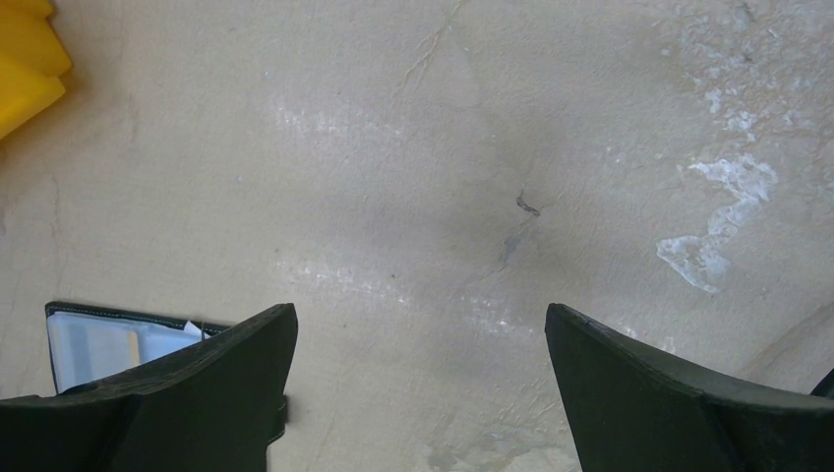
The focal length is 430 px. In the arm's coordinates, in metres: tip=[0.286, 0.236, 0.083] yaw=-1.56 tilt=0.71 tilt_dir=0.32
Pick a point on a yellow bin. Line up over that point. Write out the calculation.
Yellow bin: at (32, 56)
Where the gripper would land: (456, 274)
Error right in the picture ≈ -0.212 m
Error up in the picture ≈ 0.109 m
Picture right, in the arm's axes = (cos(yaw), sin(yaw)) = (cos(-1.56), sin(-1.56)) = (0.011, -1.000)
Picture up, in the arm's axes = (-sin(yaw), cos(yaw)) = (1.000, 0.011)
Move = error right × picture right + error up × picture up = -0.212 × (0.011, -1.000) + 0.109 × (1.000, 0.011) = (0.107, 0.213) m
Goal = tip + move = (0.286, 0.236) + (0.107, 0.213) = (0.393, 0.449) m
Distance to move = √(0.107² + 0.213²) = 0.238 m
Lined up to begin with (within 0.02 m)? 0.238 ≥ 0.02, so no
